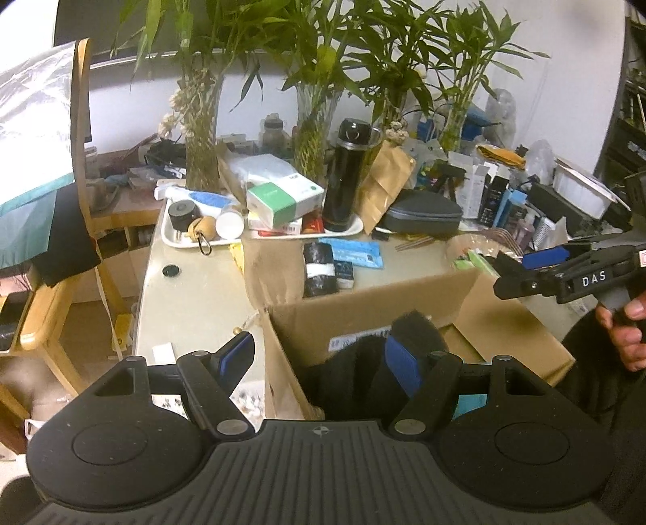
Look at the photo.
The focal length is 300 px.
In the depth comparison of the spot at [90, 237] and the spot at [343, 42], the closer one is the spot at [343, 42].
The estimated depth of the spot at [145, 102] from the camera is 86.6 cm.
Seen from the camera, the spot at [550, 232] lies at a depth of 60.4 cm.
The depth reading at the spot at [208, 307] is 43.0 cm.
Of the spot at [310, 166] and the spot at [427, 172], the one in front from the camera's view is the spot at [310, 166].
